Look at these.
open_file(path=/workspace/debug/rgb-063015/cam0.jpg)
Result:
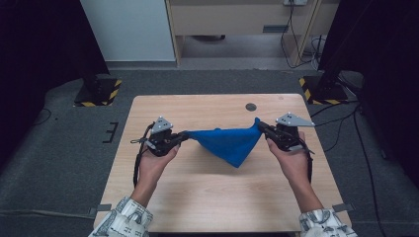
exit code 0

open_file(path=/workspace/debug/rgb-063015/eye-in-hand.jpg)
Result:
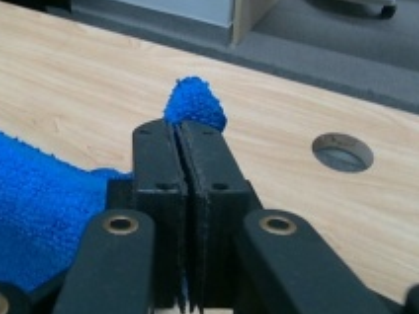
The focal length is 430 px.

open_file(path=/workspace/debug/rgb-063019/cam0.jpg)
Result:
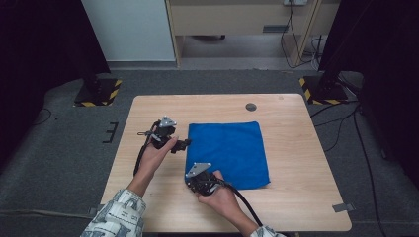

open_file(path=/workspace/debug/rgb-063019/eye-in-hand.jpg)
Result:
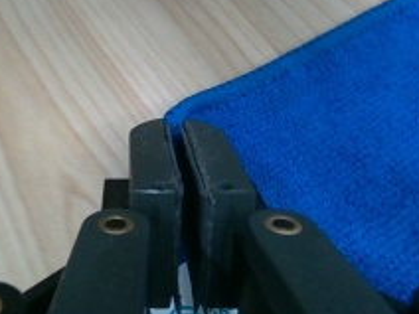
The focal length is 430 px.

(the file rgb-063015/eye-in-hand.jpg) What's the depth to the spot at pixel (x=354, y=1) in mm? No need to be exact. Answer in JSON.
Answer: {"result_mm": 1793}
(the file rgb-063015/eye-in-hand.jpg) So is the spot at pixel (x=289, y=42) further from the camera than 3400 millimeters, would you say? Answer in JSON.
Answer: {"result": false}
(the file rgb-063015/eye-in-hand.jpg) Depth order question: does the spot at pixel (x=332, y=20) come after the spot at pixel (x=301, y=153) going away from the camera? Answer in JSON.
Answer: {"result": true}
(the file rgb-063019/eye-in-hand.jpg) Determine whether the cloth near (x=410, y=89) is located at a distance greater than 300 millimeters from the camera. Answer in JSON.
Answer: {"result": false}
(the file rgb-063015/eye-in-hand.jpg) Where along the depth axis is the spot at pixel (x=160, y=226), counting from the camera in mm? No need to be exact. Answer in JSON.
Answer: {"result_mm": 78}
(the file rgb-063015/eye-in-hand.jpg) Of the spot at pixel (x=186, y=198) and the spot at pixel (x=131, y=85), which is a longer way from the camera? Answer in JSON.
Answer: {"result": "spot at pixel (x=131, y=85)"}
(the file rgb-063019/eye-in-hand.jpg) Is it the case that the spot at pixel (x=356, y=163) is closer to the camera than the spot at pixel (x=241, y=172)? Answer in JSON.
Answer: {"result": false}
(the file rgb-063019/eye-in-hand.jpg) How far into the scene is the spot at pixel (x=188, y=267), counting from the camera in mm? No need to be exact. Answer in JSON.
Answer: {"result_mm": 87}
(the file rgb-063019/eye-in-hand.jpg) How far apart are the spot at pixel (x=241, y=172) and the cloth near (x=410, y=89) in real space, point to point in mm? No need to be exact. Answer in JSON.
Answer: {"result_mm": 80}
